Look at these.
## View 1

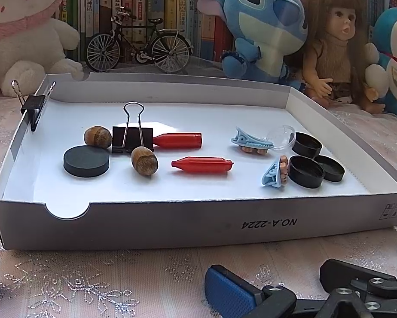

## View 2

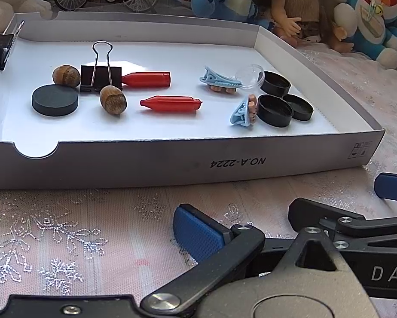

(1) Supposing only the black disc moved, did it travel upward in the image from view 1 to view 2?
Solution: yes
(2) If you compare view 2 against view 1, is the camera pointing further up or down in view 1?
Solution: up
